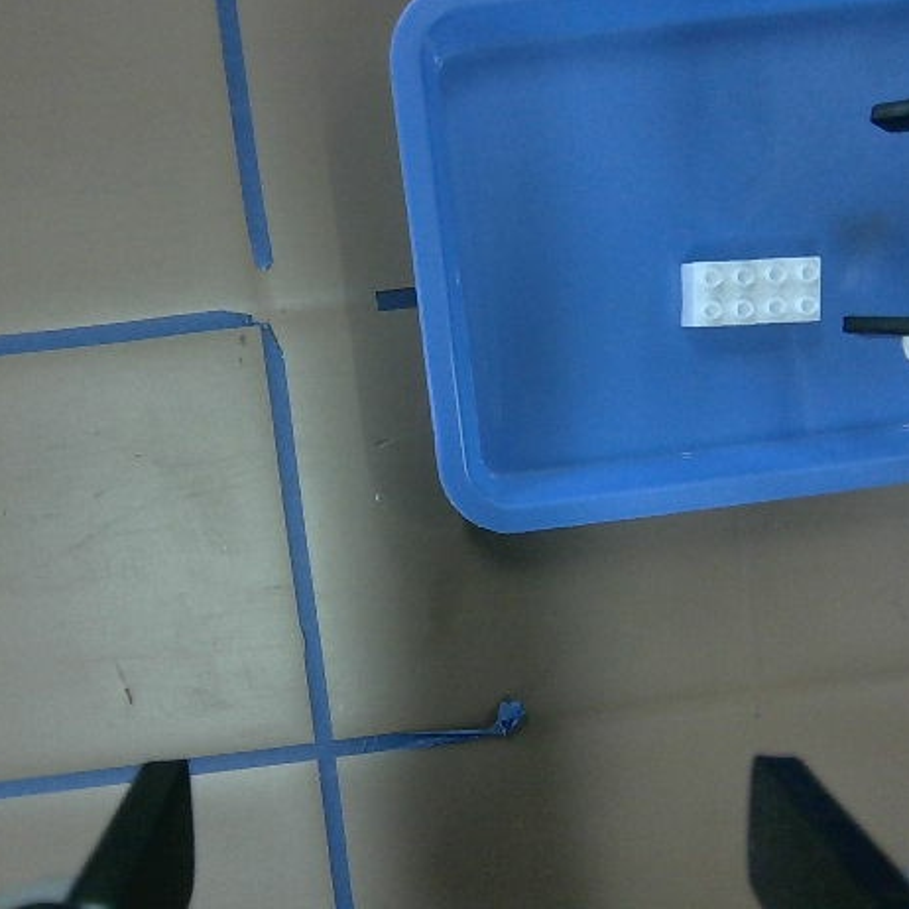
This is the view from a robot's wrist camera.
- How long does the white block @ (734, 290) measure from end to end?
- 6.8 centimetres
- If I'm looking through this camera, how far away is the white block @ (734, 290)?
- 45.6 centimetres
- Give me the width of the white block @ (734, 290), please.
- 3.1 centimetres
